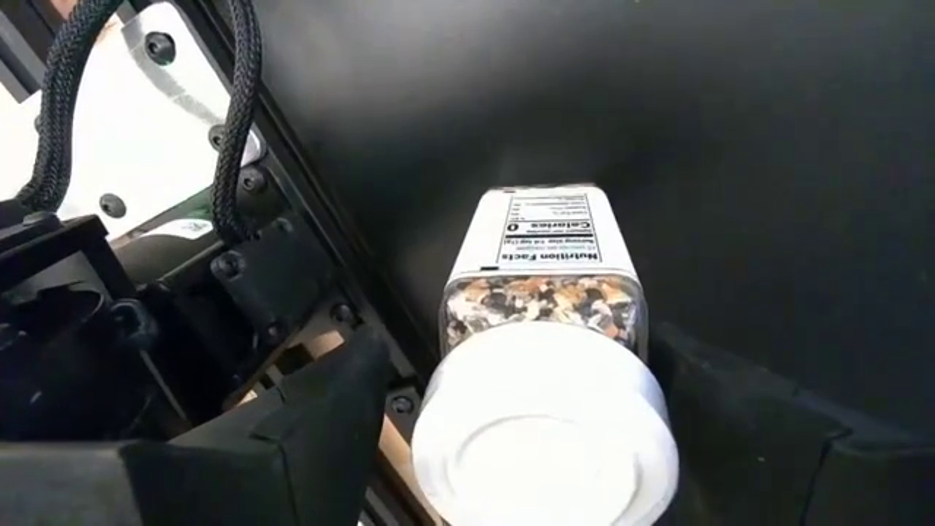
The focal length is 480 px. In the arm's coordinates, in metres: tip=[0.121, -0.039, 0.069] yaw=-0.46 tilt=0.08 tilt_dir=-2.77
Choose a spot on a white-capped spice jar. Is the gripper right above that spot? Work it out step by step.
White-capped spice jar: pixel (544, 444)
Where the gripper would land: (515, 350)
Offset right in the image ≈ 0.004 m
Offset up in the image ≈ 0.006 m (measured parallel to the ground, though from here the point appears below the landing spot)
Image right, in the arm's axes = (cos(yaw), sin(yaw)) = (cos(-0.46), sin(-0.46)) = (0.896, -0.444)
Image up, in the arm's axes = (-sin(yaw), cos(yaw)) = (0.444, 0.896)
Move = offset right × image right + offset up × image up = 0.004 × (0.896, -0.444) + 0.006 × (0.444, 0.896) = (0.006, 0.004) m
Goal = tip + move = (0.121, -0.039) + (0.006, 0.004) = (0.127, -0.035) m
Length of the move = √(0.006² + 0.004²) = 0.007 m
Lined up (within 0.02 m)? 0.007 < 0.02, so yes
